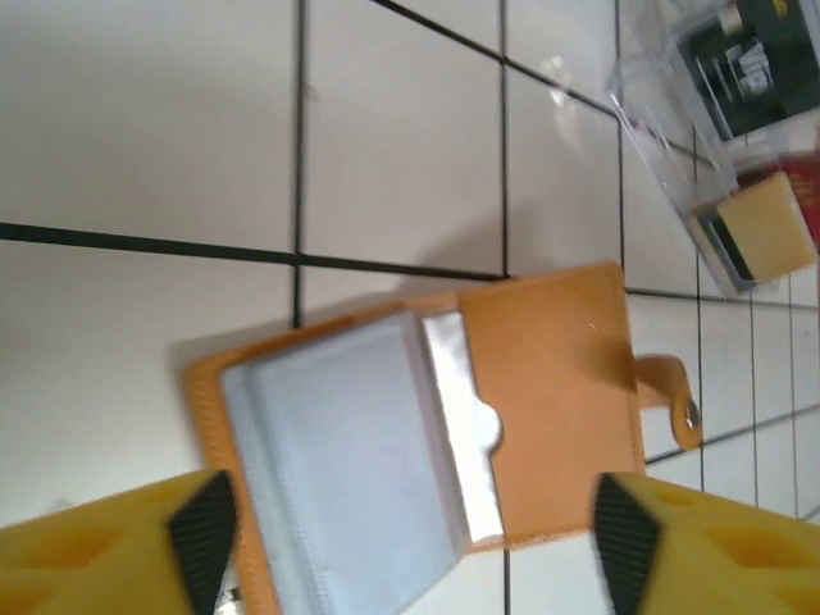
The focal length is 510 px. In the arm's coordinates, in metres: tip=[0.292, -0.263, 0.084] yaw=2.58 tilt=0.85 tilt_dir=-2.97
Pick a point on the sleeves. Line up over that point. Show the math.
Sleeves: pixel (340, 463)
Spot straight below the gripper: (262, 441)
Gap right in the image ≈ 0.025 m
Gap up in the image ≈ -0.009 m
Image right, in the arm's axes = (cos(yaw), sin(yaw)) = (cos(2.58), sin(2.58)) = (-0.846, 0.533)
Image up, in the arm's axes = (-sin(yaw), cos(yaw)) = (-0.533, -0.846)
Move = gap right × image right + gap up × image up = 0.025 × (-0.846, 0.533) + (-0.009) × (-0.533, -0.846) = (-0.016, 0.021) m
Goal = tip + move = (0.292, -0.263) + (-0.016, 0.021) = (0.276, -0.242) m
Length of the move = √((-0.016)² + 0.021²) = 0.026 m
Lined up before the move (within 0.02 m)? 0.026 ≥ 0.02, so no
